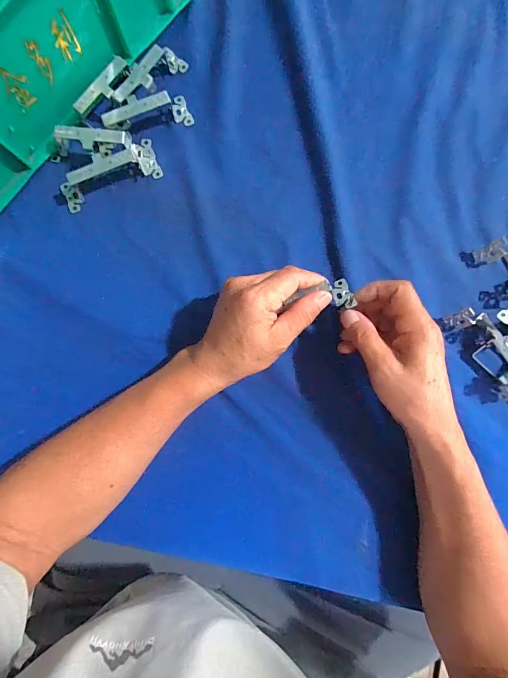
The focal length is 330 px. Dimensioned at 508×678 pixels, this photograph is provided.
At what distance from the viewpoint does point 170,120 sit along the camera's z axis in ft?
1.182

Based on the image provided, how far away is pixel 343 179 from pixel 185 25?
0.244m

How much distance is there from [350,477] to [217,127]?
0.400 m

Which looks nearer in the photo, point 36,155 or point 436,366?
point 436,366

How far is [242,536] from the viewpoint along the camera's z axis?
35.8 cm

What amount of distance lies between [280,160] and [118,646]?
43.5 cm

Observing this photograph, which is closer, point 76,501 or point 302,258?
point 76,501

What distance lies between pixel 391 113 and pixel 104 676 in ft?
1.752

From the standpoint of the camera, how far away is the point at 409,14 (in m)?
0.367

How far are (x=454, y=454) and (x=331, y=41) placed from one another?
43.3 centimetres

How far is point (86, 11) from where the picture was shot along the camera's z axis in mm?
296

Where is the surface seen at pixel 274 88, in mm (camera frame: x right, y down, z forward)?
(22, -269, 358)

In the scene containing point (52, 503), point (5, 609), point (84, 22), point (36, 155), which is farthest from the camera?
point (36, 155)

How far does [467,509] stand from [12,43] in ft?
1.734

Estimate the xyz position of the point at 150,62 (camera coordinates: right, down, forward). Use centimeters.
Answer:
(-10.5, -28.0, 33.8)

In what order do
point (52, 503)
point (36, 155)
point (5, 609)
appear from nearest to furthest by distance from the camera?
point (5, 609)
point (52, 503)
point (36, 155)

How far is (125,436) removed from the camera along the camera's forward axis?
0.288m

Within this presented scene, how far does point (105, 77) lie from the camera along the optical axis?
1.091ft

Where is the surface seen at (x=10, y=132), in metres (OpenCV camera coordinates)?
(-0.229, -0.195, 0.313)

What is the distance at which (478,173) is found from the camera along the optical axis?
0.361 meters

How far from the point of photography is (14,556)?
251mm

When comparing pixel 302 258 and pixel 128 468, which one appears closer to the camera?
pixel 128 468

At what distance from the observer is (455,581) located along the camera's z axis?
0.949ft
